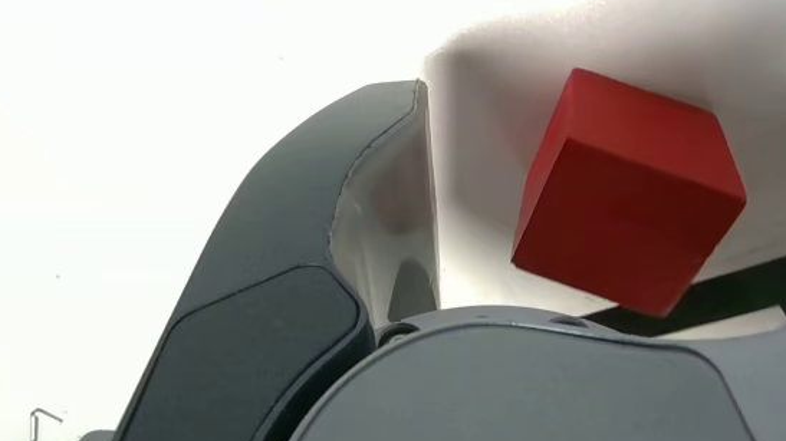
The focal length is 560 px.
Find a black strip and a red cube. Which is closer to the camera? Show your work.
Black strip: at (766, 285), depth ≈ 17.2 cm
Red cube: at (632, 194), depth ≈ 12.3 cm
Depths: 12.3 < 17.2
Answer: red cube
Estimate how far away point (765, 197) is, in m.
0.158
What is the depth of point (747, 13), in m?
0.136
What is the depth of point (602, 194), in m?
0.125
